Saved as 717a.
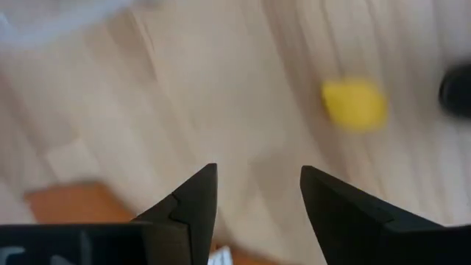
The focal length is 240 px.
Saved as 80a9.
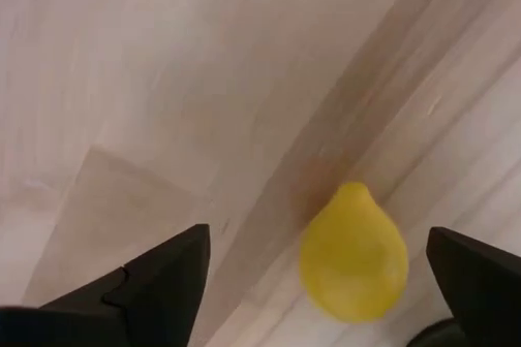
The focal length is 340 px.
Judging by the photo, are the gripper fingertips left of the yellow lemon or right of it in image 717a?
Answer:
left
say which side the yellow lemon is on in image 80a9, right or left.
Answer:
right
